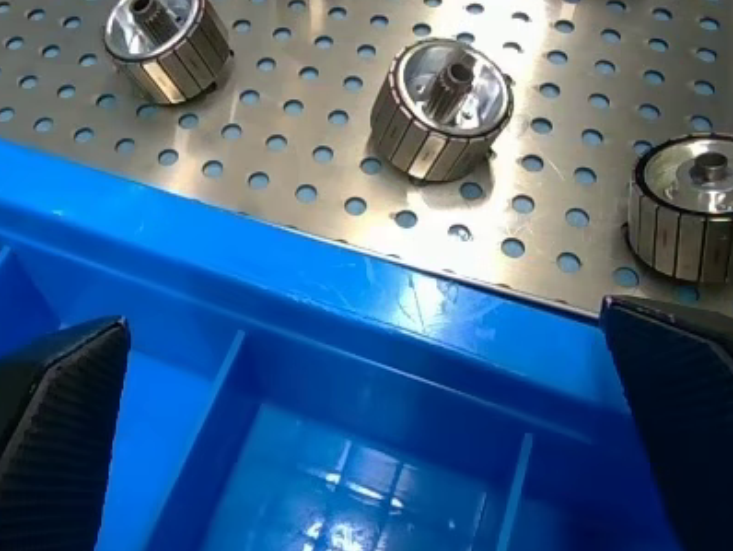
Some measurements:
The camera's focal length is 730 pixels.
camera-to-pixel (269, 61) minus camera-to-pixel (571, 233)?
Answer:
around 3.5 centimeters
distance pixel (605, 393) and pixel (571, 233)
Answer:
around 11.4 centimeters
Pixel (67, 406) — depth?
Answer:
around 7.8 centimeters
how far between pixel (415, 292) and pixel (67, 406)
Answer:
around 6.5 centimeters
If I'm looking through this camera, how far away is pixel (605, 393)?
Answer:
around 11.8 centimeters
